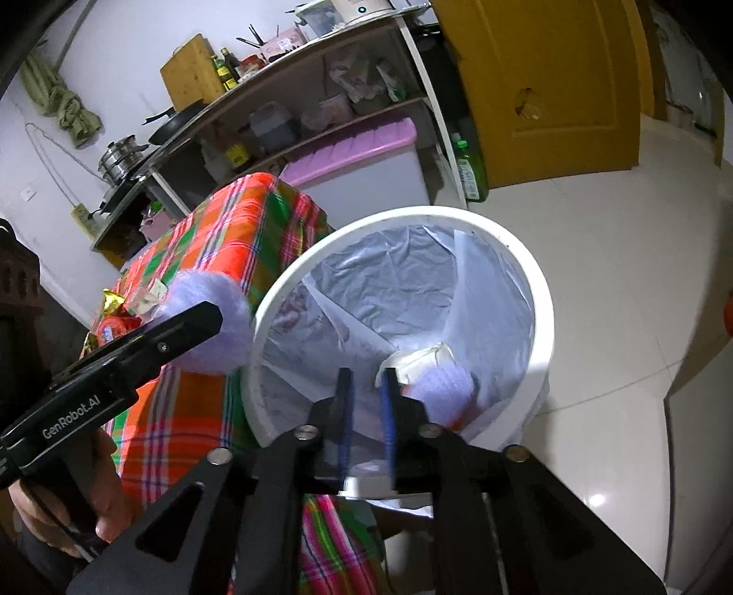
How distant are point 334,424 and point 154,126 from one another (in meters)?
1.670

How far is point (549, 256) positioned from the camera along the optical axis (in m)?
0.698

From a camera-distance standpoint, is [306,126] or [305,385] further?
[306,126]

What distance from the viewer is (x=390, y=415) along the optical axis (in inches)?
3.53

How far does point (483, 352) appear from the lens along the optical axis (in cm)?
26.2

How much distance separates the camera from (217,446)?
144mm

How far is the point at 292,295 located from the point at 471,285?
0.174 meters

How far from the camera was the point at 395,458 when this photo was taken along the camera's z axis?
0.235ft

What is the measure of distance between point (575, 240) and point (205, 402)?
96.8 cm

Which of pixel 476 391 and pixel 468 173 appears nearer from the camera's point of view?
pixel 476 391

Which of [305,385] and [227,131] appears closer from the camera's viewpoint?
[305,385]

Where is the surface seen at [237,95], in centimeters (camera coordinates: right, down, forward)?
(-41.0, -68.2, 64.6)

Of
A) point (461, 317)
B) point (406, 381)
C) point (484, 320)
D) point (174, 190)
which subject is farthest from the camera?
point (174, 190)

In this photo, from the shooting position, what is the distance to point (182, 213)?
94.0cm

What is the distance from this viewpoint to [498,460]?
0.209ft

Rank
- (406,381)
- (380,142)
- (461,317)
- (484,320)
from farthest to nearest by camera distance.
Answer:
(380,142), (406,381), (461,317), (484,320)

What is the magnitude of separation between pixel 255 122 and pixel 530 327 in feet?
3.999

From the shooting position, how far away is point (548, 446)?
1.456 ft

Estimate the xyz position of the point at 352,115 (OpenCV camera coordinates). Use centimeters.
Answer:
(-4.8, -75.2, 91.6)

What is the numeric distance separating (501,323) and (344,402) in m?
0.178

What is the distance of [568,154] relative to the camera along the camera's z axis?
75.7 centimetres

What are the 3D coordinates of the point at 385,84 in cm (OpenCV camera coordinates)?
(7.8, -82.6, 80.1)

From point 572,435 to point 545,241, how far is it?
1.898ft
